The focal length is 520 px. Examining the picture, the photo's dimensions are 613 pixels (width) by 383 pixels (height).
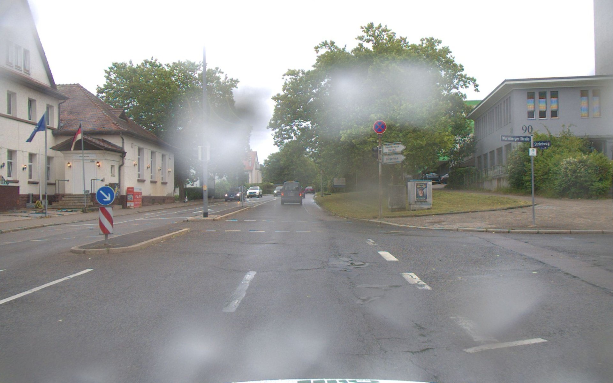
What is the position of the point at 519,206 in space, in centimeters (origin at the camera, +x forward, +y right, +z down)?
(2471, 996, 80)

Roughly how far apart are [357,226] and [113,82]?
39.5 meters

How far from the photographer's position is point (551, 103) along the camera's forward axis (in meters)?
40.4

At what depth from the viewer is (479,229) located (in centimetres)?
1783

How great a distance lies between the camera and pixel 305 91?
4216 centimetres

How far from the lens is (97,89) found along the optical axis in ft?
165

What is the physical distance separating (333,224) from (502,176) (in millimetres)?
23668

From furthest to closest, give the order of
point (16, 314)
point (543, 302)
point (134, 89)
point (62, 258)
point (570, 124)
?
point (134, 89), point (570, 124), point (62, 258), point (543, 302), point (16, 314)

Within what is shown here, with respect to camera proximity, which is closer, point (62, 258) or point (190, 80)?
point (62, 258)

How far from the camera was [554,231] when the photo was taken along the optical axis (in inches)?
654

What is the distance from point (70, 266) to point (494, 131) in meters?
44.5

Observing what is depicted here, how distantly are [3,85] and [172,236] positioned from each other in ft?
77.7

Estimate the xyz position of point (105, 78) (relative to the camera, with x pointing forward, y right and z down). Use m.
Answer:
(53.29, -21.28, -10.80)

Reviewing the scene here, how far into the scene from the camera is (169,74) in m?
55.4

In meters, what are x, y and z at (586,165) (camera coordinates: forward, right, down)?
(28.44, 15.16, -1.22)

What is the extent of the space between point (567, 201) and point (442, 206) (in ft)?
22.1

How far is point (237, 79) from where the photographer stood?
5767cm

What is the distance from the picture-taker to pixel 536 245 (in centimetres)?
1310

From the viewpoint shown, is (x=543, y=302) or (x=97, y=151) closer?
(x=543, y=302)

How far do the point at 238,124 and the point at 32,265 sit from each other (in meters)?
48.6

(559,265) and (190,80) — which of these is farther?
(190,80)

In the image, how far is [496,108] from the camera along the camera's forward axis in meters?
46.9

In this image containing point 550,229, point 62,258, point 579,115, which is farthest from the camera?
point 579,115
